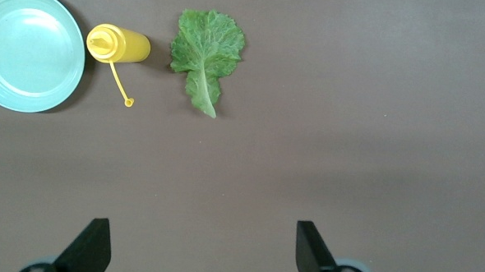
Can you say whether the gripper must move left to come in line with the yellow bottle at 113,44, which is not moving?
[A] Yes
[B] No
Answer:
A
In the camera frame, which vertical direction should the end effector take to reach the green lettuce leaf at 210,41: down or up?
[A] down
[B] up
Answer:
B
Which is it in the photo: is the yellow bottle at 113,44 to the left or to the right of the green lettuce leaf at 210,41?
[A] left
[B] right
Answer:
A
